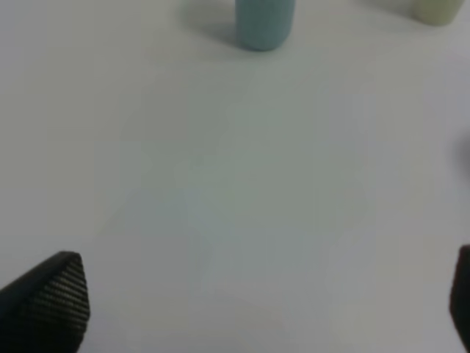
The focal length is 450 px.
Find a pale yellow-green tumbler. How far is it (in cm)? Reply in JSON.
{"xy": [435, 12], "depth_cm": 49.0}
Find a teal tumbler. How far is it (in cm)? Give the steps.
Location: (263, 20)
Endpoints: (236, 25), (291, 25)
Size in pixels = 291 - 236 = 55 px
Real size: about 5.7 cm
Depth = focal length * real size / size in pixels = 450 * 5.7 / 55 = 46.6 cm
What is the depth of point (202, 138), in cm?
40.6
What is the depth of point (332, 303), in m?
0.308
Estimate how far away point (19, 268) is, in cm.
32.8
